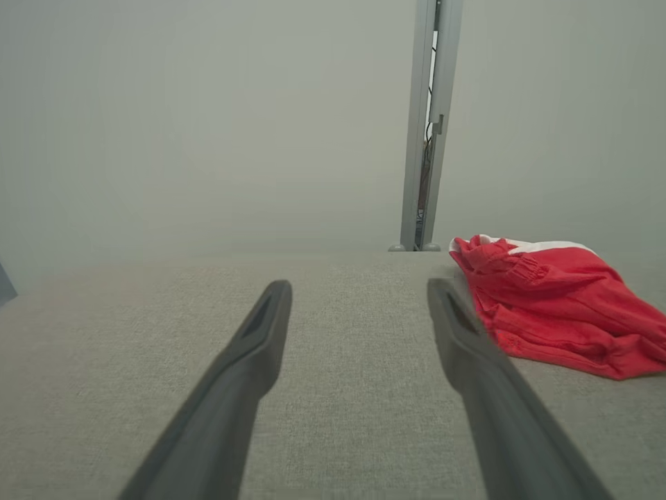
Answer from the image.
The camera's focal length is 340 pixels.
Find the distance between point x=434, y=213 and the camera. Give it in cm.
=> Roughly 68.6 centimetres
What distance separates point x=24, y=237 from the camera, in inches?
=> Roughly 29.7 inches
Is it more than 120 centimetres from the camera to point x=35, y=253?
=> No
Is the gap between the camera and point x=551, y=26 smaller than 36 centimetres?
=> No
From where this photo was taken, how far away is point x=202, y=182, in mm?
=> Roughly 677 millimetres
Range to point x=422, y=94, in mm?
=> Roughly 587 millimetres
